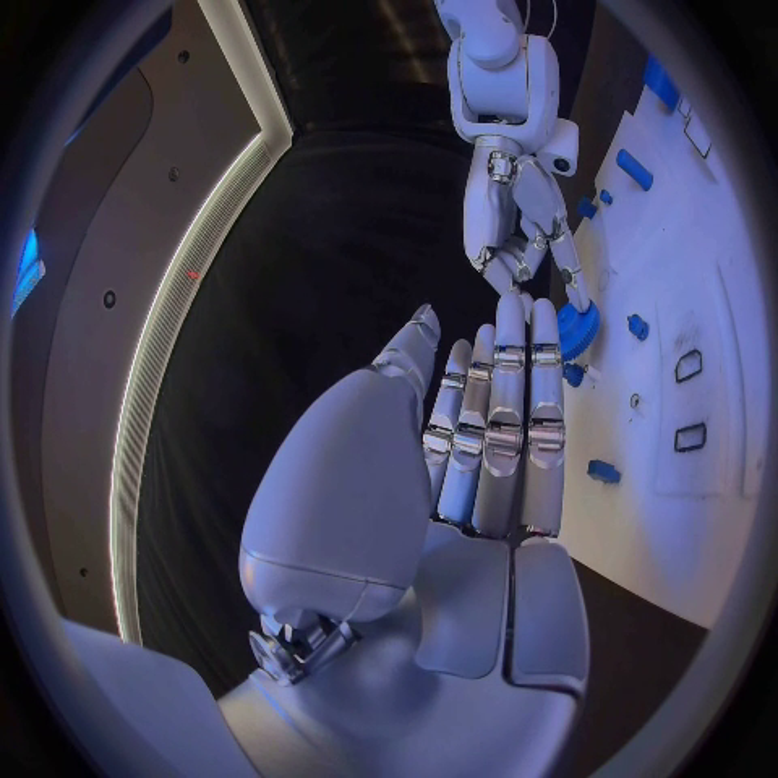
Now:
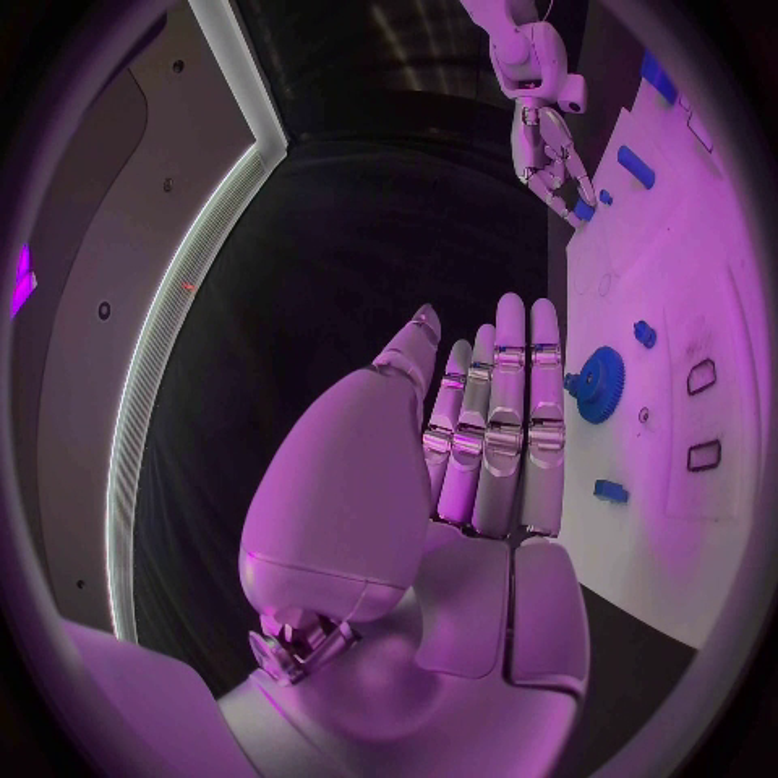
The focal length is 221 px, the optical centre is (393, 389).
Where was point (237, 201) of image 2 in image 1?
[242, 191]
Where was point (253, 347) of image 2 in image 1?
[259, 335]
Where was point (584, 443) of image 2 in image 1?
[578, 426]
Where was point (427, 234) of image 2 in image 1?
[431, 227]
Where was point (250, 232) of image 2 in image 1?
[255, 222]
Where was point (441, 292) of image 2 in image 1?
[445, 284]
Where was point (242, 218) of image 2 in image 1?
[247, 207]
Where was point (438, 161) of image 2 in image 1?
[443, 155]
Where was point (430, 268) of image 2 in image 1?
[434, 260]
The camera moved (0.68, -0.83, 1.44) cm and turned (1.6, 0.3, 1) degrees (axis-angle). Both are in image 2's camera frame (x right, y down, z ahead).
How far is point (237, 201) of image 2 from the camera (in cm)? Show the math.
Match in image 1: (242, 191)
Lens distortion: too large to triangulate
Depth ≈ 93.1 cm
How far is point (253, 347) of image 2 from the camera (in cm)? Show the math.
Match in image 1: (259, 335)
Lens distortion: too large to triangulate
Depth ≈ 68.0 cm
